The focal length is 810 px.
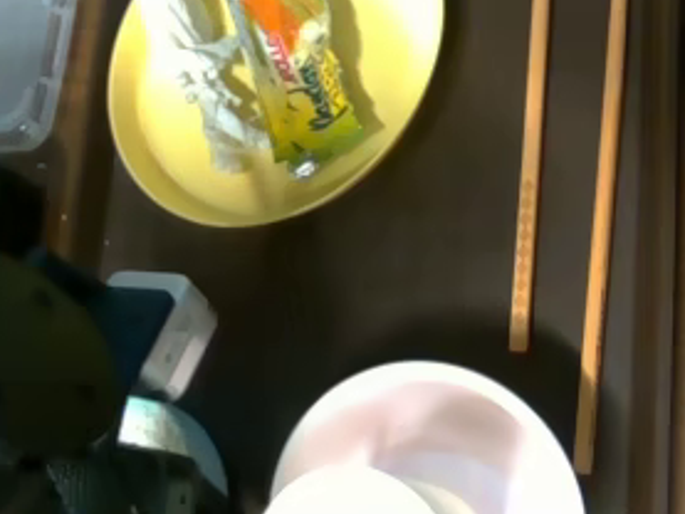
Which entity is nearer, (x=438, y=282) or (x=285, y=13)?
(x=438, y=282)

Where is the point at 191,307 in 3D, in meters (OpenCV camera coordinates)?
(-0.054, 0.018, 0.282)

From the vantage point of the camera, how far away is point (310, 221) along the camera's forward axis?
1.275ft

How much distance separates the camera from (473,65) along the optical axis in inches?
14.74

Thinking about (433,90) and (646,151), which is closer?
(646,151)

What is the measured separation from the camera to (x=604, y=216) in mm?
333

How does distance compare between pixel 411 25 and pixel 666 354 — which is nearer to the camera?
pixel 666 354

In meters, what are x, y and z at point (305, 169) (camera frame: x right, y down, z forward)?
(-0.018, -0.041, 0.388)

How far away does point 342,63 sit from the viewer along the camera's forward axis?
39.8 centimetres

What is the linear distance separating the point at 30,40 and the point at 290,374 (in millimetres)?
268

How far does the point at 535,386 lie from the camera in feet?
1.081

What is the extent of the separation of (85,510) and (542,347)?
191mm

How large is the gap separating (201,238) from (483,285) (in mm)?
148

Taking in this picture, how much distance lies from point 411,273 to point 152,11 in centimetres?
19.5

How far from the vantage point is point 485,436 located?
31.4cm

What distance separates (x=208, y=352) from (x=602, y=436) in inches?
7.29

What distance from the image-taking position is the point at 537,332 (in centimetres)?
33.5

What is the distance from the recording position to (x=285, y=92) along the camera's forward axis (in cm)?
39.8

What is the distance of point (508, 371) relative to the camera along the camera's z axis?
1.101ft

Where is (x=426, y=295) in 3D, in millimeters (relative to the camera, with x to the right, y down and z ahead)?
(36, 17, 358)

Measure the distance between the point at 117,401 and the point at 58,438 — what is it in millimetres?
26

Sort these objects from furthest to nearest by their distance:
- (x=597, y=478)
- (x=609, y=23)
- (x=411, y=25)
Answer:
(x=411, y=25)
(x=609, y=23)
(x=597, y=478)

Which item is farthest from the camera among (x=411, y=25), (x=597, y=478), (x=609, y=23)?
(x=411, y=25)
